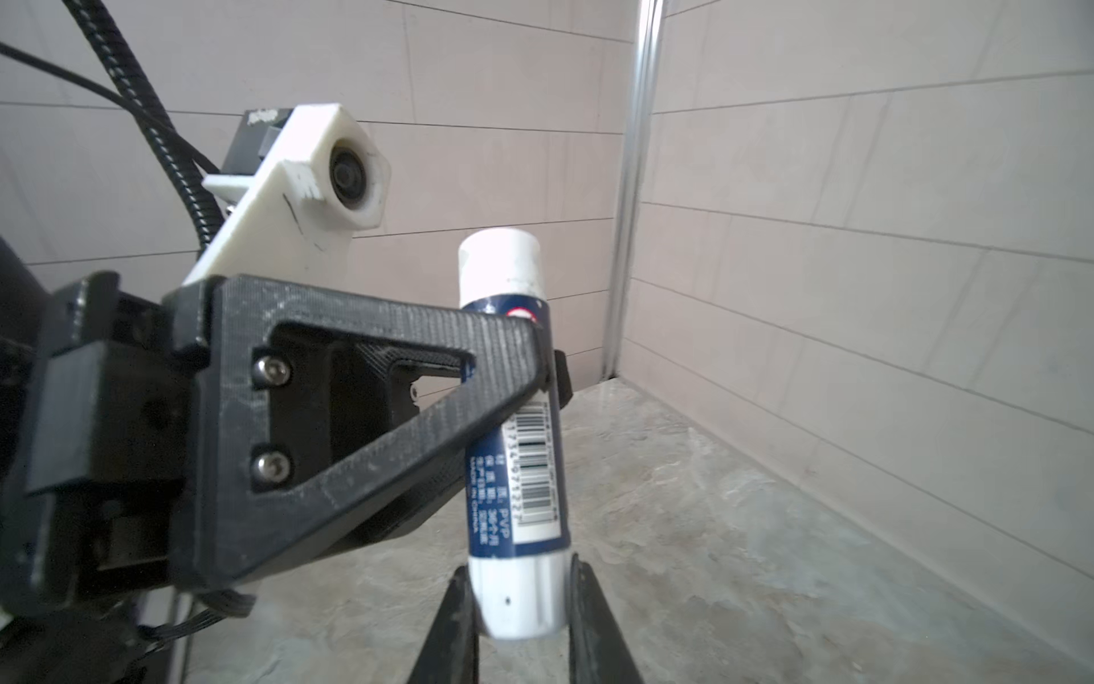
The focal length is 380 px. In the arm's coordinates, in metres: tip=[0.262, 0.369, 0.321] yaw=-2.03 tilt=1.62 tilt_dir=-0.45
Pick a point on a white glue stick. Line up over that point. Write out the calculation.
White glue stick: at (518, 564)
Where the gripper would land: (522, 589)
Gap right in the picture ≈ -0.001 m
Gap up in the picture ≈ -0.007 m (as if seen from straight overhead; perspective puts the point's pixel above the landing spot)
Picture right, in the arm's axes = (cos(yaw), sin(yaw)) = (cos(-2.03), sin(-2.03)) = (-0.443, -0.896)
Picture up, in the arm's axes = (-sin(yaw), cos(yaw)) = (0.896, -0.443)
Move = gap right × picture right + gap up × picture up = -0.001 × (-0.443, -0.896) + (-0.007) × (0.896, -0.443) = (-0.006, 0.004) m
Goal = tip + move = (0.262, 0.369) + (-0.006, 0.004) = (0.256, 0.373) m
Distance to move = √((-0.006)² + 0.004²) = 0.007 m
Already lined up (within 0.02 m)? 0.007 < 0.02, so yes
